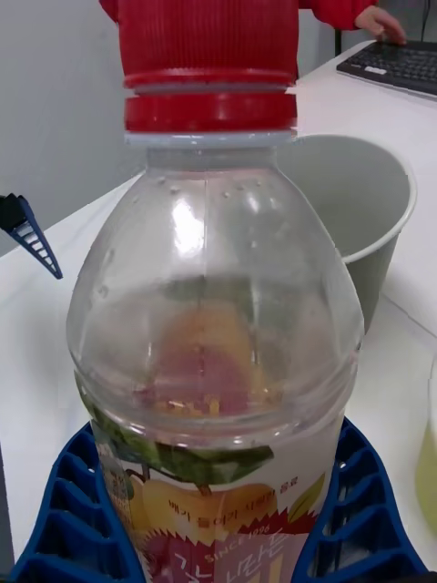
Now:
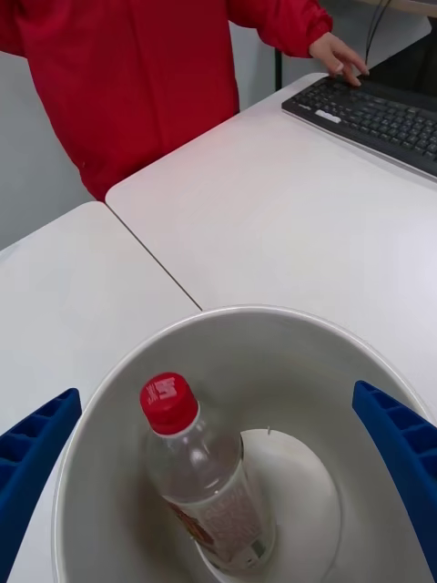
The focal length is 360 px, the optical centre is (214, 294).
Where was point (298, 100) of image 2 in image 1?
[350, 62]
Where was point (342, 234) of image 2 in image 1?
hidden
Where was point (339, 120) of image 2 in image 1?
[384, 72]
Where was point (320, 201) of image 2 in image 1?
[365, 132]
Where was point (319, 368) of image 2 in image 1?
[348, 174]
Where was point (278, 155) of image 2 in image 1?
[331, 104]
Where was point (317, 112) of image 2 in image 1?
[366, 68]
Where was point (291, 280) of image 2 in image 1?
hidden
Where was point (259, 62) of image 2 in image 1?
[319, 48]
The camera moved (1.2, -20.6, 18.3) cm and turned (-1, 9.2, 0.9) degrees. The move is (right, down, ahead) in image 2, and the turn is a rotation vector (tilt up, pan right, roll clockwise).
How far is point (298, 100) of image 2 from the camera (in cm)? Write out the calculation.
In image 1: (350, 62)
Lens distortion: too large to triangulate
Depth ~ 78.2 cm
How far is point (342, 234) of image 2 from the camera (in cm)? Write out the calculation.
In image 1: hidden, so can't triangulate
Depth ~ 55.8 cm
